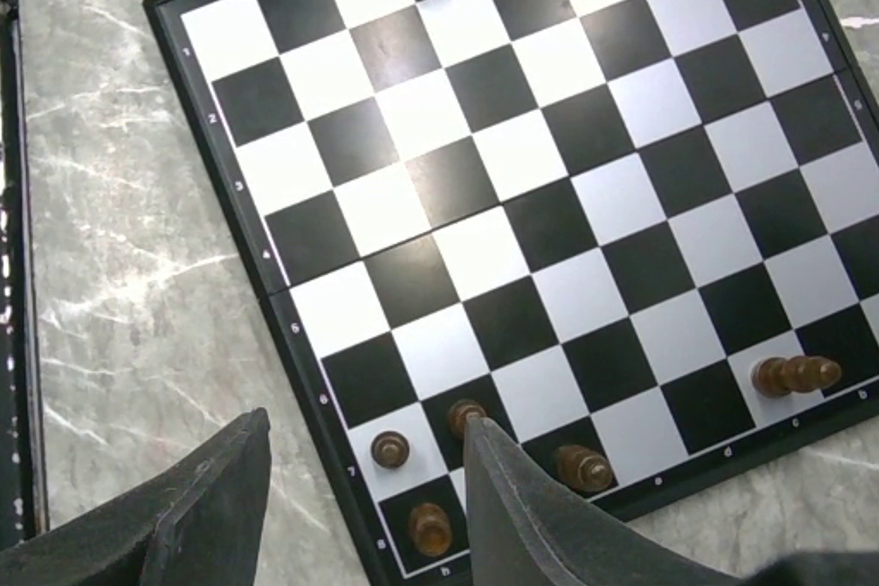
With respect to the gripper tips, the lateral displacement of the board at pixel (568, 195) is 8 cm to the right.
To be level with the board at pixel (568, 195), the gripper must still advance 17 cm.
